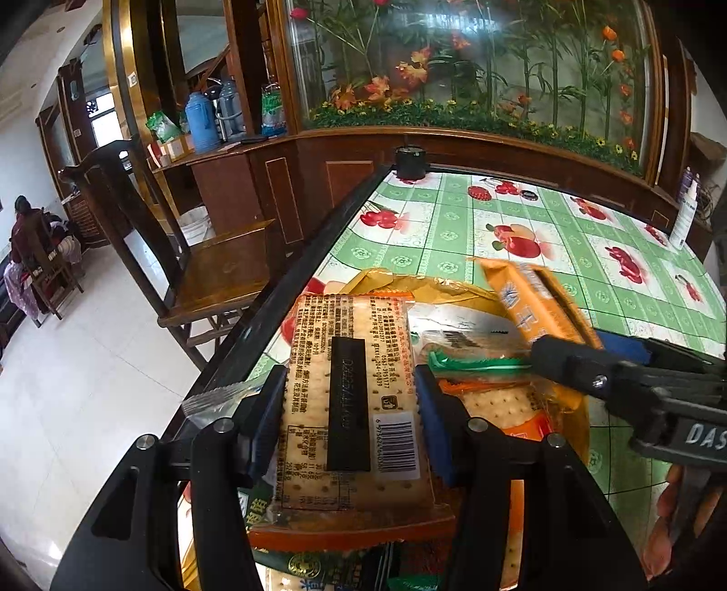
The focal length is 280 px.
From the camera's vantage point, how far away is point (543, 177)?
35.77 inches

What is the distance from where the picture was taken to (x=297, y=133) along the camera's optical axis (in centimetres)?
114.0

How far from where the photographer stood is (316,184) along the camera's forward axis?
50.95 inches

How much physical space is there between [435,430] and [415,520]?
0.031m

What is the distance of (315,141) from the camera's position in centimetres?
113.9

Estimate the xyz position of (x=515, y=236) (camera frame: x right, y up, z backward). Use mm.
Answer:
(224, 83, -324)

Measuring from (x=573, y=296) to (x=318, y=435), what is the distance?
298mm

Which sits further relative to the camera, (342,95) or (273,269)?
(342,95)

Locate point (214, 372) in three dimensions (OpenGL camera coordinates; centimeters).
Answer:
(-11.4, -6.3, -21.1)

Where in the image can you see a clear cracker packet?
(350, 396)

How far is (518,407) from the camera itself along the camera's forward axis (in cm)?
12.0

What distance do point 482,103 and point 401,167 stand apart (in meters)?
0.831

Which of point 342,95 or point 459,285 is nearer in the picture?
point 459,285

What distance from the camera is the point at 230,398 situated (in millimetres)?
121

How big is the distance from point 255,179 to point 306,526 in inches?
54.24

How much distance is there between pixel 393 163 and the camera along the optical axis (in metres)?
0.541

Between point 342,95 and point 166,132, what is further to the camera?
point 166,132

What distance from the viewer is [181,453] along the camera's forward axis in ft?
0.206
